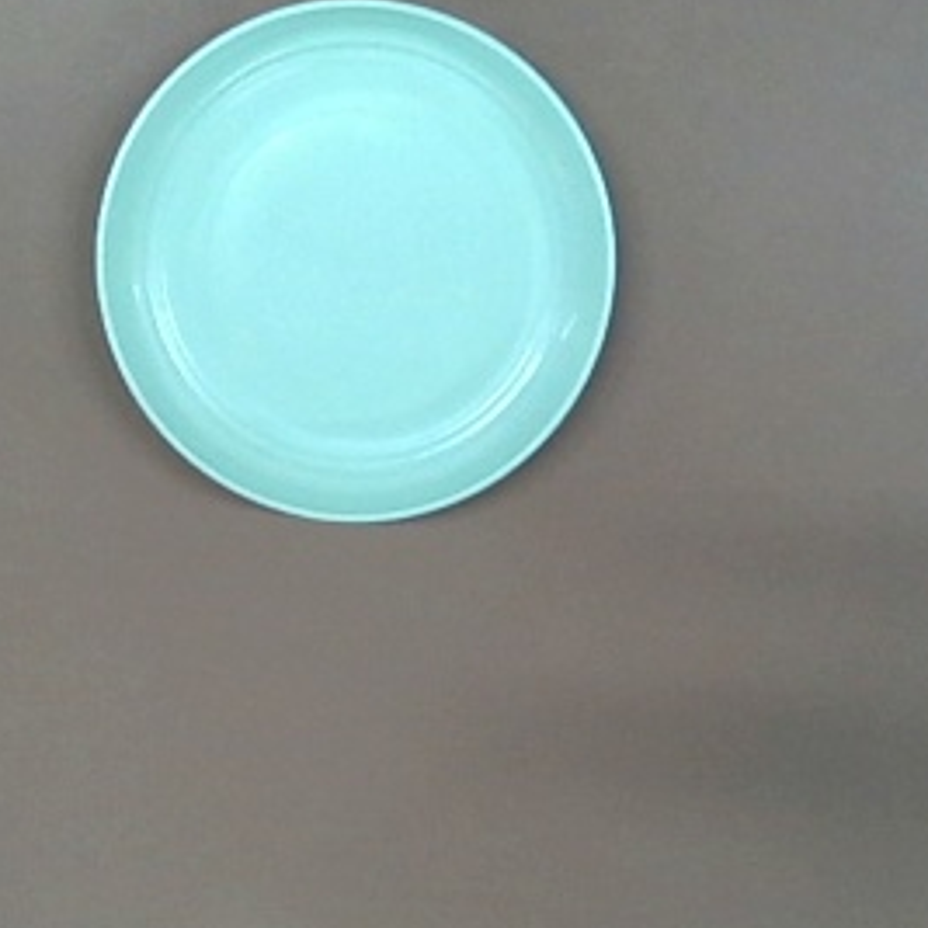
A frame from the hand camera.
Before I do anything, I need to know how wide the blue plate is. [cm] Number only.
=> 19.8
